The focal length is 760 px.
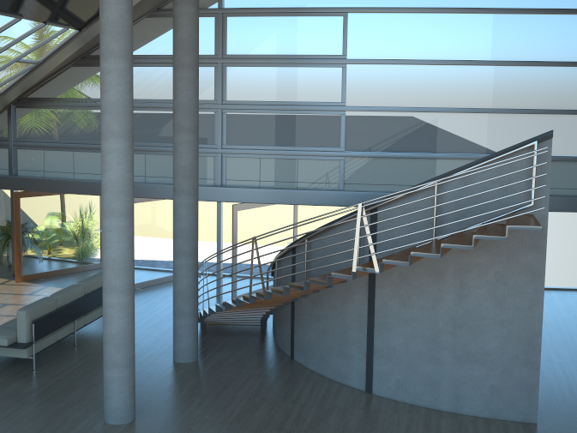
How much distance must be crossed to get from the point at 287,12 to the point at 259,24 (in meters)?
0.61

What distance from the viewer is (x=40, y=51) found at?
14175 mm

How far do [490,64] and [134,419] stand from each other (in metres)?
9.16

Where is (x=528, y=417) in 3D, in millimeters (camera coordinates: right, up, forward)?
(2987, -2504, 9547)

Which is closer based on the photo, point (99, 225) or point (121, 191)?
point (121, 191)

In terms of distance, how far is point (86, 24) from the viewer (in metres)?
13.9

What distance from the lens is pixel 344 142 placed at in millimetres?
14688

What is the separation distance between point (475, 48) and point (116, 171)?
8146 millimetres

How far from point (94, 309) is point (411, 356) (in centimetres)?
575

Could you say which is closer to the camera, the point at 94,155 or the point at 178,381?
the point at 178,381

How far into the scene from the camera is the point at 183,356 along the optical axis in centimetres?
1155

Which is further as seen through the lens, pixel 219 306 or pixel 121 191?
pixel 219 306

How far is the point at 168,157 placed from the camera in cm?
1546

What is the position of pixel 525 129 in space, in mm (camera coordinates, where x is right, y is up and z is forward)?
(4509, 1652, 14433)

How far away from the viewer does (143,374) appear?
11061 millimetres

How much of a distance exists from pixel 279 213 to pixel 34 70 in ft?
18.6

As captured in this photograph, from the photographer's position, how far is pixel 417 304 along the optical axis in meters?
9.88

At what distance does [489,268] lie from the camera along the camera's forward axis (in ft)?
30.9

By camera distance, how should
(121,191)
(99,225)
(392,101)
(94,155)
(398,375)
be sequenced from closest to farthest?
(121,191)
(398,375)
(392,101)
(94,155)
(99,225)

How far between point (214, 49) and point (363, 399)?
7.79 meters

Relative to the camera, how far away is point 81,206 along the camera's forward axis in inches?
687

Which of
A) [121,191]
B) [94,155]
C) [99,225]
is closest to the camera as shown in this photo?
[121,191]

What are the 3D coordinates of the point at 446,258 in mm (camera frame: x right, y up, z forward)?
(1991, -528, 9618)
